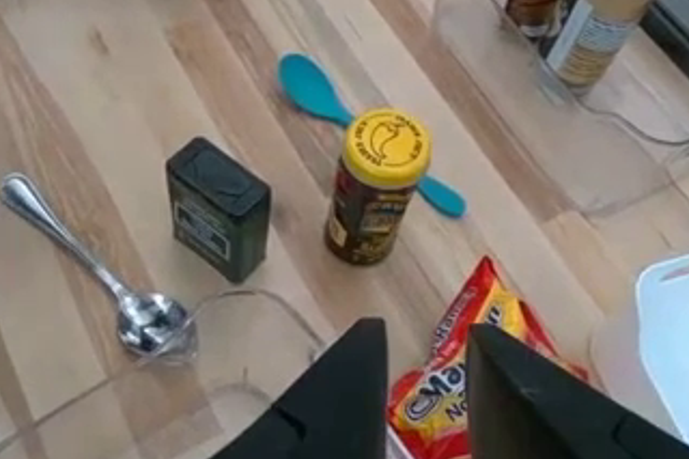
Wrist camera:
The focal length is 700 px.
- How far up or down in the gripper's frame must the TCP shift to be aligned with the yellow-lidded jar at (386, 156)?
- Down 40 mm
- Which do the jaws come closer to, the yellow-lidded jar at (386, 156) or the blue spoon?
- The yellow-lidded jar
